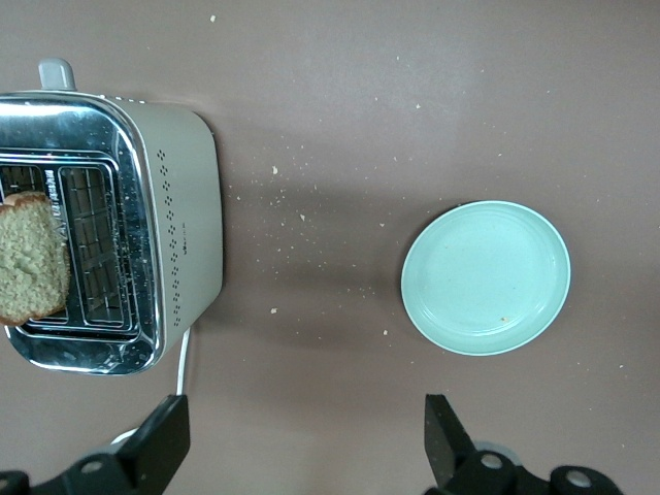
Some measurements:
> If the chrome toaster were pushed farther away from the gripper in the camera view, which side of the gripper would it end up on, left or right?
Left.
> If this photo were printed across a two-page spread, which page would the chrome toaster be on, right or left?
Left.
